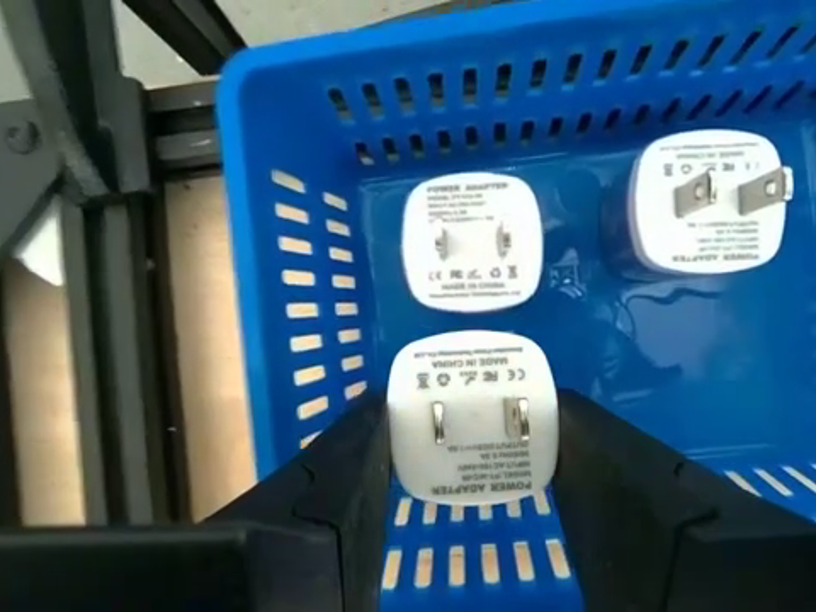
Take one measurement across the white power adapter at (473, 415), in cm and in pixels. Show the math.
Actual size ≈ 3.0 cm
Edges: (473, 332), (473, 505)
Size in the image = 505 - 332 = 173 px
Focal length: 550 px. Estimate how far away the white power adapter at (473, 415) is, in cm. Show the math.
Depth = focal length * actual size / size in the image = 550 * 3.0 / 173 = 9.5 cm
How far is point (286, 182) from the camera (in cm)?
11.5
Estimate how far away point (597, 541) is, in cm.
7.9
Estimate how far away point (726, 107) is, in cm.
13.7
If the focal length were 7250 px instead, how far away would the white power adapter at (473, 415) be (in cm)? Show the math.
Depth = focal length * actual size / size in the image = 7250 * 3.0 / 173 = 125.7 cm
